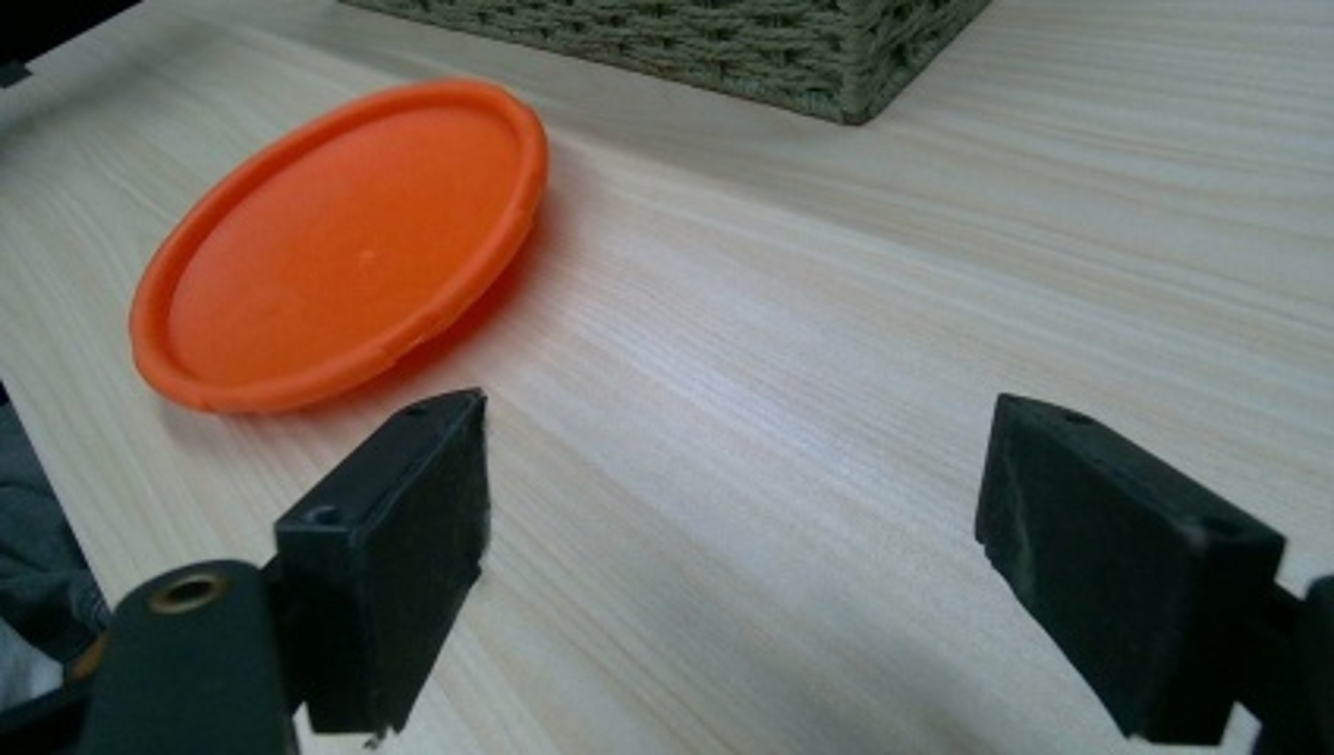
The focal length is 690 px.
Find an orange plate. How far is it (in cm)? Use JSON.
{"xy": [335, 253], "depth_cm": 24.4}
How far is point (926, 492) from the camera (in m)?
0.145
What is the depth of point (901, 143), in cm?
21.6
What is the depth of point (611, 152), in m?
0.250
